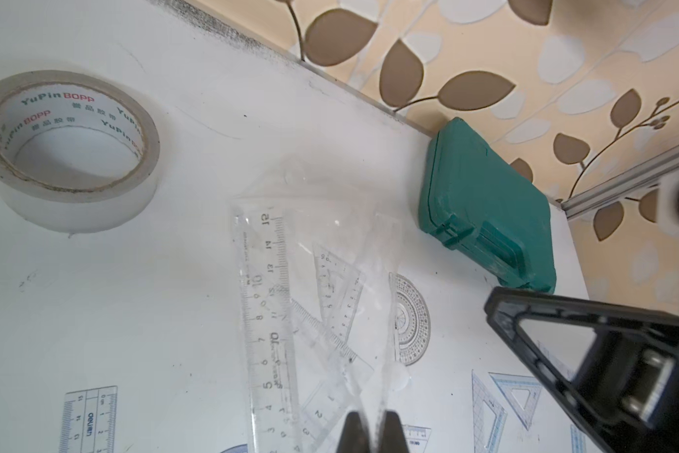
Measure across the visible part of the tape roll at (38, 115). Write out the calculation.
Actual size ≈ 10.5 cm
Edges: (55, 230), (69, 72)
Apparent size = √((69 − 55)² + (230 − 72)²) = 159 px
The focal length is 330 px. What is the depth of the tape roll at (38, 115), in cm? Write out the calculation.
Depth = focal length × actual size / apparent size = 330 × 10.5 / 159 = 21.8 cm
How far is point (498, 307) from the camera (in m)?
0.178
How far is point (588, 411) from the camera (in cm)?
16.7
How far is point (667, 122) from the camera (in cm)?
58.5
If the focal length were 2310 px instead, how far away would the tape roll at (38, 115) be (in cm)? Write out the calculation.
Depth = focal length × actual size / apparent size = 2310 × 10.5 / 159 = 152.5 cm
